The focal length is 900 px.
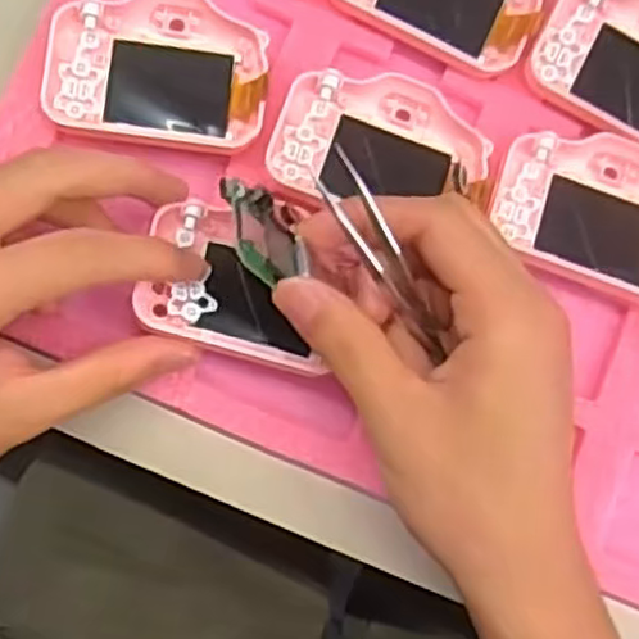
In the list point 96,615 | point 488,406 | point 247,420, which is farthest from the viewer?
point 96,615

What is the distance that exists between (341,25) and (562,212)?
4.66 inches

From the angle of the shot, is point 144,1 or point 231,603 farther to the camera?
point 231,603

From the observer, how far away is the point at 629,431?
36.0cm

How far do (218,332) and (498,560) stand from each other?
128mm

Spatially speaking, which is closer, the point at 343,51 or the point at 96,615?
the point at 343,51

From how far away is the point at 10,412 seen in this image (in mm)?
301

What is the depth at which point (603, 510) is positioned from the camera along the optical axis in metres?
0.354

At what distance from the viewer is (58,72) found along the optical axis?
0.345m

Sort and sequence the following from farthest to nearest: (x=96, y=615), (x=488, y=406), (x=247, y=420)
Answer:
(x=96, y=615), (x=247, y=420), (x=488, y=406)

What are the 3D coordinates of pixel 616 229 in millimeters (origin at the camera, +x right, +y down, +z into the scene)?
(120, -36, 371)

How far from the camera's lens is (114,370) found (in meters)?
0.315

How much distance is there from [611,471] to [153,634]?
253 millimetres

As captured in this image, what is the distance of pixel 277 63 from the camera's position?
36.8 cm

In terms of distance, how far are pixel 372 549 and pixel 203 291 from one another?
12.4 centimetres

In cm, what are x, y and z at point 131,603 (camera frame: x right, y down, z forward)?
(-10.0, 15.2, 46.8)

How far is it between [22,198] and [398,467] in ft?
0.505

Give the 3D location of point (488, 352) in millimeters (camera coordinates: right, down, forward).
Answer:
(53, 11, 286)

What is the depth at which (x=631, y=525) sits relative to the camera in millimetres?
354

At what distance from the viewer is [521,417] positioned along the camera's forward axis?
283mm

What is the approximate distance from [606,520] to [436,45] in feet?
0.668

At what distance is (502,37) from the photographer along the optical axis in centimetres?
37.7

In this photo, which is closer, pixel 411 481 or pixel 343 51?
pixel 411 481
